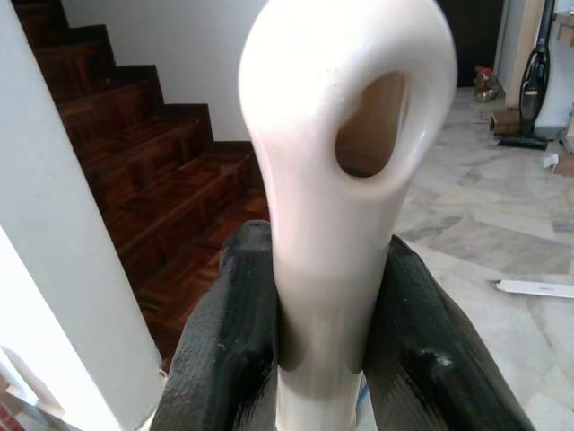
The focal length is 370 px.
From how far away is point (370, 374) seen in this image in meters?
0.076

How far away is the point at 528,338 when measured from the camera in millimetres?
979

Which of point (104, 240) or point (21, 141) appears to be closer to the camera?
point (21, 141)

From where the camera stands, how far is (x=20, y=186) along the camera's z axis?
0.527 metres

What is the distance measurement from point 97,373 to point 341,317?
78.7 centimetres

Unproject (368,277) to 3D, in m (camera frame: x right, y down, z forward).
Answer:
(0.013, 0.011, 0.062)

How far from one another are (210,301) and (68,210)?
2.089 feet

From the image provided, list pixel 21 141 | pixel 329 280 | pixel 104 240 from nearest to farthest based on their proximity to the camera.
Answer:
pixel 329 280
pixel 21 141
pixel 104 240

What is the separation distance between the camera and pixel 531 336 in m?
0.986

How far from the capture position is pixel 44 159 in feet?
1.814

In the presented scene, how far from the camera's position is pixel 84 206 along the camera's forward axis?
62.2cm

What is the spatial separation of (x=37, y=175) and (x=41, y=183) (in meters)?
0.014

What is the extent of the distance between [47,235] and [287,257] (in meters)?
0.635

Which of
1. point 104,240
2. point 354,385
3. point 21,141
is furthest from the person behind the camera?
point 104,240

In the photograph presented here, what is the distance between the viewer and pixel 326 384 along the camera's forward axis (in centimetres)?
7.8

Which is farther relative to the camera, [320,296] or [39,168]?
[39,168]

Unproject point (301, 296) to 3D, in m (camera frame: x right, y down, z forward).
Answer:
(0.002, 0.015, 0.063)

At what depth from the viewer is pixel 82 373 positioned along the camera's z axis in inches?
26.94

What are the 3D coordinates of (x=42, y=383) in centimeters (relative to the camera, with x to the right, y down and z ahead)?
(-55.3, 38.6, 82.3)

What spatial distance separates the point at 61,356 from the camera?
0.681 m

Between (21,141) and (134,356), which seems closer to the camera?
(21,141)

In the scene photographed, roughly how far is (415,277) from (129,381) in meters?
0.857

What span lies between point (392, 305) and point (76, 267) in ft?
2.229
